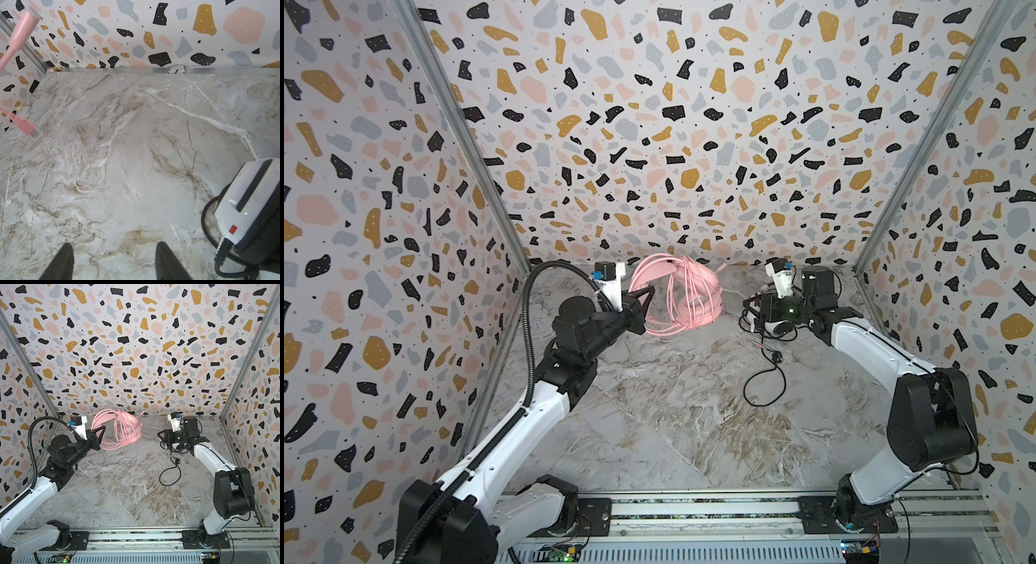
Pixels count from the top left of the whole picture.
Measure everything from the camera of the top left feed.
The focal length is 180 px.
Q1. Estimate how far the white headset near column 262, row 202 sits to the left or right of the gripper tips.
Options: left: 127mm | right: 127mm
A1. right: 127mm

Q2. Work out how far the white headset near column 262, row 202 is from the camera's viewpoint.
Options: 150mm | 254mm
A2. 150mm

